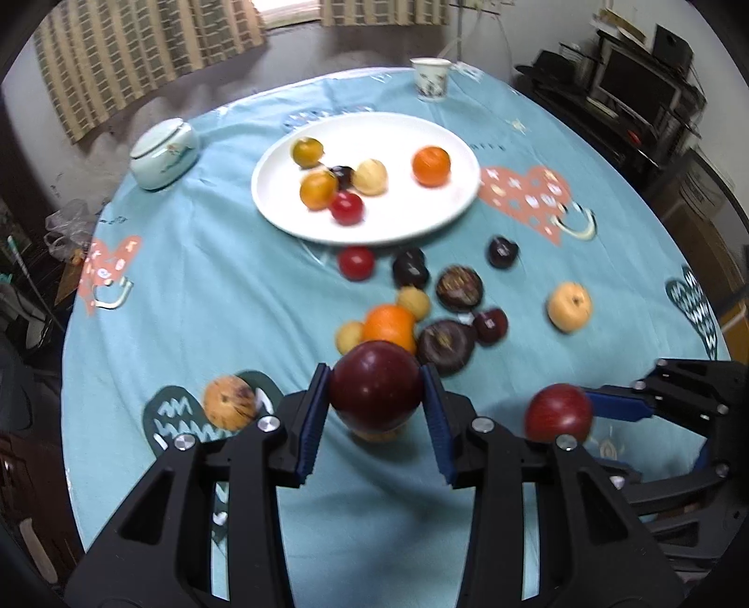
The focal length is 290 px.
Sliding the yellow pear-like fruit at 569,307 straight sideways out of the frame, which way is the shorter trip, left or right? Answer in JSON. Answer: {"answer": "right"}
If sunlight bounced off a mirror at the dark red plum and landed on the yellow pear-like fruit at 569,307, which way in the frame would the reflected light travel, left or right? Answer in JSON. Answer: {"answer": "right"}
Which side of the paper cup, left or right in the camera view, faces away from the speckled fruit at 230,402? Answer in JSON. Answer: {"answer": "right"}
Someone says the speckled fruit at 230,402 is nearer to the camera than the dark red plum. Are they right? Answer in JSON. Answer: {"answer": "no"}
If a zoomed-in crop is centered on the paper cup and I want it on the speckled fruit at 230,402 instead, which way do I slide the crop, right or left? Answer in JSON. Answer: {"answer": "left"}
Suppose the image is mirrored so that its top and bottom trade places. Is the teal cloth at 211,290 then on the right or left side? Answer in JSON. Answer: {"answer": "left"}
